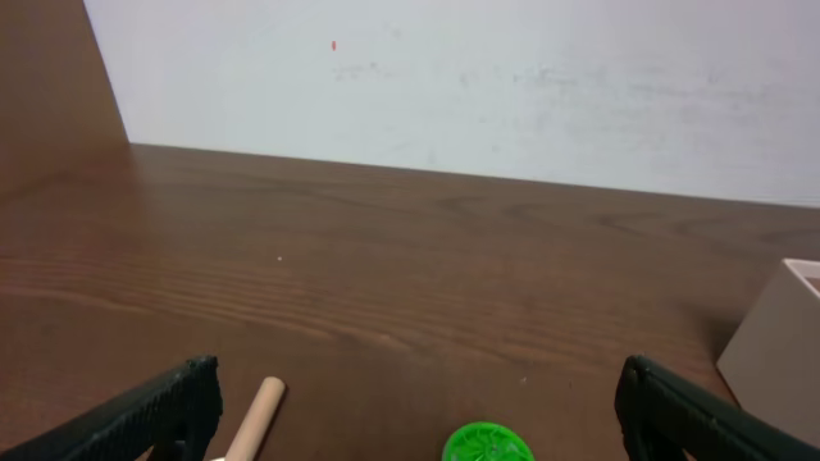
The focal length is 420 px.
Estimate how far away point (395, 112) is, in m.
0.574
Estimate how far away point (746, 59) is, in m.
0.481
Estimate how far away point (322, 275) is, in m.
0.397
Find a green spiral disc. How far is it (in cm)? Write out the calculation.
Pixel: (482, 442)
Endpoints: (447, 441), (523, 441)
Size in pixels = 523 − 447 = 76 px
True size ≈ 4.3 cm
Depth = focal length × true size / size in pixels = 420 × 4.3 / 76 = 23.8 cm
